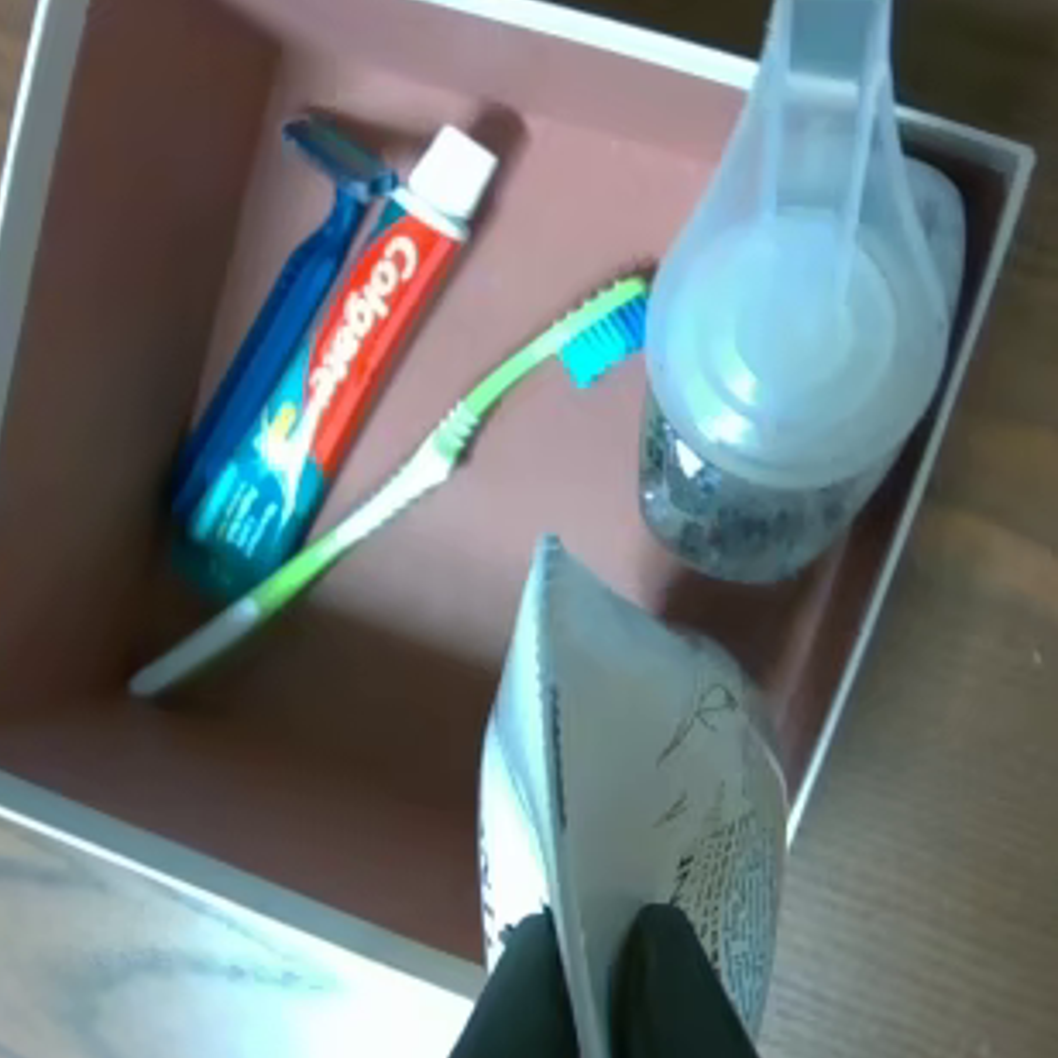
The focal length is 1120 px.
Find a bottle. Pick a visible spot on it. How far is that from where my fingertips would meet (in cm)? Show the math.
Where the fingertips would meet: pixel (598, 998), depth ≈ 9.5 cm
Bottle: pixel (805, 290), depth ≈ 12.2 cm
Forward = object depth − fingertip depth = 12.2 − 9.5 = 2.7 cm
Right of the fingertips ≈ 2.3 cm
Down from the fingertips ≈ -6.8 cm
Distance = √(forward² + right² + down²) = √(2.7² + 2.3² + (-6.8)²) = 7.7 cm
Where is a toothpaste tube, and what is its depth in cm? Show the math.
Location: (255, 506)
Edge pixels: (213, 581), (481, 149)
Size in the image = √((481 − 213)² + (581 − 149)²) = 508 px
True size ≈ 13.9 cm
Distance from the camera = focal length × true size ÷ size in the image = 1120 × 13.9 ÷ 508 = 30.6 cm
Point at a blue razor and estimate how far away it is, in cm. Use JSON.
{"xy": [362, 180], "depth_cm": 27.9}
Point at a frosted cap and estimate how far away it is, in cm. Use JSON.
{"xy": [448, 180], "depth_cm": 28.0}
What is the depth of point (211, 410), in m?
0.31
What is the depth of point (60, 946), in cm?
35.7
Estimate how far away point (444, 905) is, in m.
0.26
